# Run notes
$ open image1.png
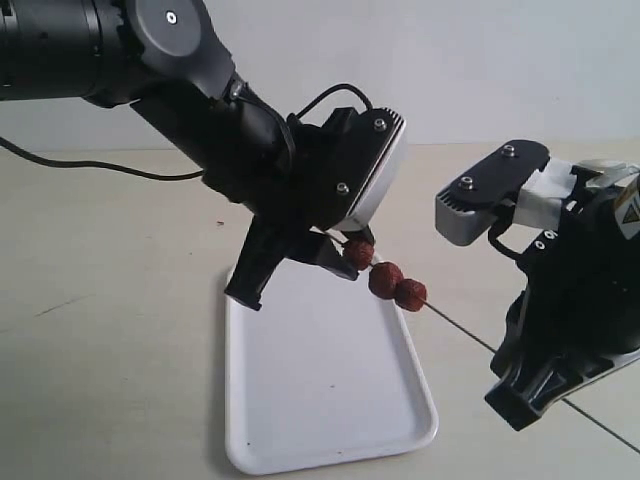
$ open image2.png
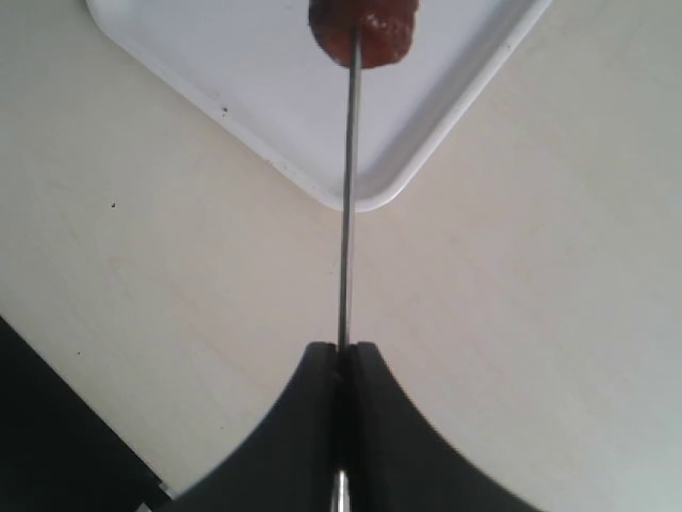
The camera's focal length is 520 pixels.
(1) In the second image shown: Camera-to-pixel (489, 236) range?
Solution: It's roughly 27.0 centimetres from the lens.
